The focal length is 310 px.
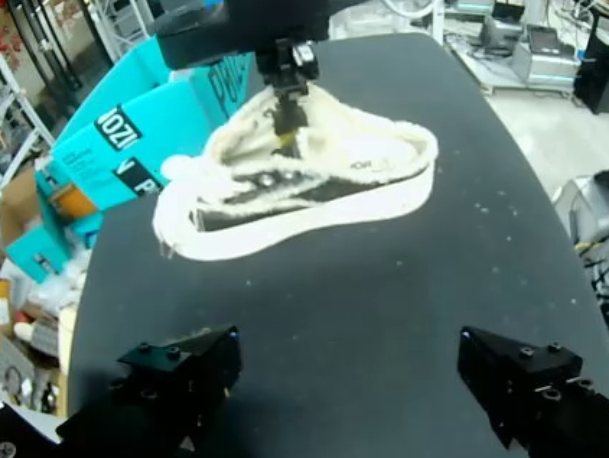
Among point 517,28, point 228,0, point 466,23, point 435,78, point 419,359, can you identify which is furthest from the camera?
point 466,23

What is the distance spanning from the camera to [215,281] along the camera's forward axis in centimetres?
33.7

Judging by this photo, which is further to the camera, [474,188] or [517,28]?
[517,28]

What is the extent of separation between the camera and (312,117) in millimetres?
229

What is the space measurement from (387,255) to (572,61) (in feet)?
6.969

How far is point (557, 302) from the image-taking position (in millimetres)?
222

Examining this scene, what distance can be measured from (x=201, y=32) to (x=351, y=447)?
327 mm

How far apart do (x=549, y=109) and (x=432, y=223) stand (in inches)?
73.48

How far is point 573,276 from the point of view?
0.228m

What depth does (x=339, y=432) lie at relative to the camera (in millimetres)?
221

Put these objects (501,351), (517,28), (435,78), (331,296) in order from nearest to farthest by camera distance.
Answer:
(501,351), (331,296), (435,78), (517,28)

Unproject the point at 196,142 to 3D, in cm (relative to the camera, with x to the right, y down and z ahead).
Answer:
(-15.1, -11.7, 39.2)

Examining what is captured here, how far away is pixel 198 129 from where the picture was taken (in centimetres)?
37.5

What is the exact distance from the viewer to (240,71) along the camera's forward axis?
1.746 feet

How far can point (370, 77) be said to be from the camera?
498 millimetres

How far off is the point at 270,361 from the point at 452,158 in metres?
0.322

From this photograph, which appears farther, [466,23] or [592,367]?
[466,23]

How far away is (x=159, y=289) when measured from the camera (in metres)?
0.350

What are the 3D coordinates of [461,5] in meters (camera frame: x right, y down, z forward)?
(1.458, -2.253, 2.127)

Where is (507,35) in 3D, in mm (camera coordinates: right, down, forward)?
(1404, -1423, 1508)

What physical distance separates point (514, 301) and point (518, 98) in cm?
186.5

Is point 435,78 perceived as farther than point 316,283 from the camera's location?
Yes

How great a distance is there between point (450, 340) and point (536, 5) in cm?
220.2
